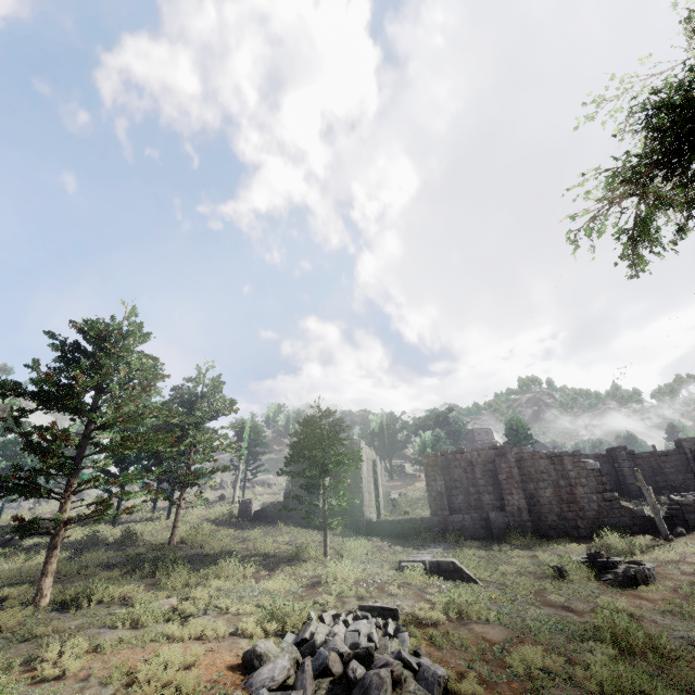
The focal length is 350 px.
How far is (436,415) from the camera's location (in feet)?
226

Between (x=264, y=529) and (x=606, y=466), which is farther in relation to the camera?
(x=606, y=466)

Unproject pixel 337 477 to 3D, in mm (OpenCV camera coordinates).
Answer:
(-821, 10328, 27656)

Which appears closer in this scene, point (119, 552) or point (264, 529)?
point (119, 552)

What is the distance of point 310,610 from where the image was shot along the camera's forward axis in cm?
988

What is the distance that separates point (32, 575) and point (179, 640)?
1125 cm

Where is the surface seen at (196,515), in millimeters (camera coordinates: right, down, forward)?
(-13180, 14598, 30234)

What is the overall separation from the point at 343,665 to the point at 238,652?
2.84 metres

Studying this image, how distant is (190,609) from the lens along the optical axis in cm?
1017

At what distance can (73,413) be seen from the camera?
12.5m

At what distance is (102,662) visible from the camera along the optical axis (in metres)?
7.06

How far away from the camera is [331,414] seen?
19609mm

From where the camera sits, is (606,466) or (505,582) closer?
(505,582)

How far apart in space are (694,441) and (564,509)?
15.4 m

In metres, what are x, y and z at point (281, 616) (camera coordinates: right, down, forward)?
(-1.88, 7.69, 9.94)

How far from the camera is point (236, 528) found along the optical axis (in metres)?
24.9

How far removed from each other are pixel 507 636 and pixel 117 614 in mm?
10913

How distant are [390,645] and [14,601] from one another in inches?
490

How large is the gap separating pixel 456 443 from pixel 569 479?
146ft

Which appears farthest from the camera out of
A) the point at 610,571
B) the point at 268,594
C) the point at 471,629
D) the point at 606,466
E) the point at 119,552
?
the point at 606,466

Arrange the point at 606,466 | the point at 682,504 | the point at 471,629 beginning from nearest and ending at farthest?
the point at 471,629 < the point at 682,504 < the point at 606,466

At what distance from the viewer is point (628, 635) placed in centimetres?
954

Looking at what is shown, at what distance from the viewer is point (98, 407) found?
559 inches
